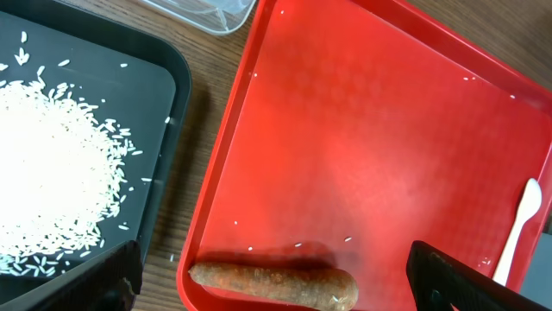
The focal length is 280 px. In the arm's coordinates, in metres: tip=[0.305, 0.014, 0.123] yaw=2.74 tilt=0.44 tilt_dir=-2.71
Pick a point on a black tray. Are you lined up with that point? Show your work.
Black tray: at (144, 90)
Spot straight below the gripper: (224, 176)
Offset right in the picture ≈ -0.055 m
Offset up in the picture ≈ 0.065 m
Picture right, in the arm's axes = (cos(yaw), sin(yaw)) = (cos(2.74), sin(2.74)) = (-0.920, 0.391)
Picture up, in the arm's axes = (-sin(yaw), cos(yaw)) = (-0.391, -0.920)
Move = offset right · picture right + offset up · picture up = -0.055 · (-0.920, 0.391) + 0.065 · (-0.391, -0.920) = (0.025, -0.081) m
Goal = tip + move = (0.305, 0.014) + (0.025, -0.081) = (0.330, -0.067) m
Length of the move = √(0.025² + (-0.081)²) = 0.085 m
Lined up (within 0.02 m)? 0.085 ≥ 0.02, so no
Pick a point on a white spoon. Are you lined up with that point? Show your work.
White spoon: at (531, 199)
Spot straight below the gripper: (224, 176)
Offset right in the picture ≈ 0.364 m
Offset up in the picture ≈ -0.048 m
Picture right, in the arm's axes = (cos(yaw), sin(yaw)) = (cos(2.74), sin(2.74)) = (-0.920, 0.391)
Picture up, in the arm's axes = (-sin(yaw), cos(yaw)) = (-0.391, -0.920)
Move = offset right · picture right + offset up · picture up = 0.364 · (-0.920, 0.391) + (-0.048) · (-0.391, -0.920) = (-0.316, 0.186) m
Goal = tip + move = (0.305, 0.014) + (-0.316, 0.186) = (-0.011, 0.200) m
Length of the move = √((-0.316)² + 0.186²) = 0.367 m
Lined up (within 0.02 m)? 0.367 ≥ 0.02, so no
